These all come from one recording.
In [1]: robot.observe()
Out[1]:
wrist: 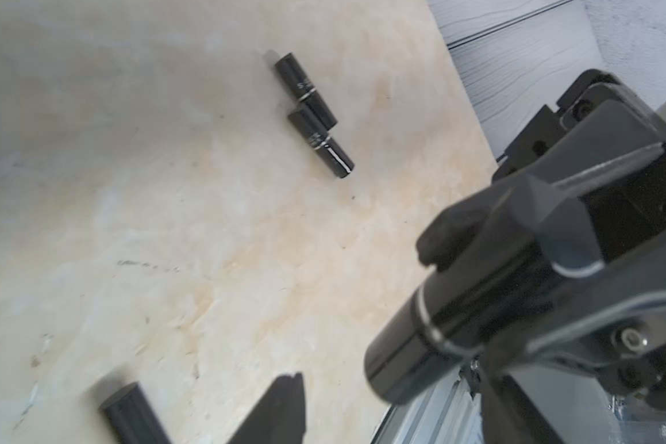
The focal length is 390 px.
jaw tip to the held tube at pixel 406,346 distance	1.0 cm
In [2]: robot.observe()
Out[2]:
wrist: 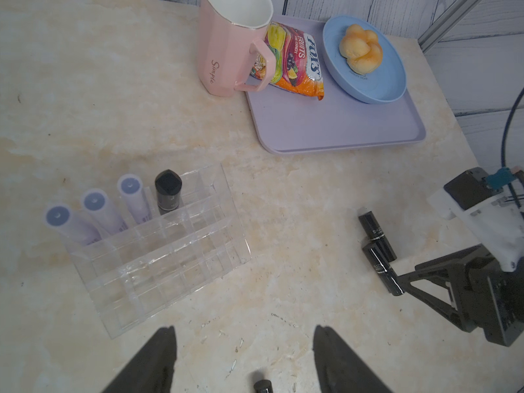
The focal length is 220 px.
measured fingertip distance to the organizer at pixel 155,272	16.8 cm
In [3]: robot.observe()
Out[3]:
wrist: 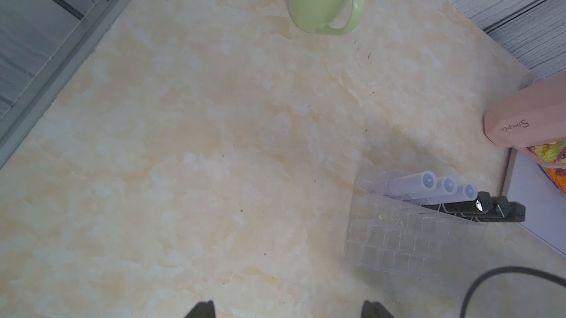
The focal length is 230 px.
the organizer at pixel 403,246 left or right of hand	Right
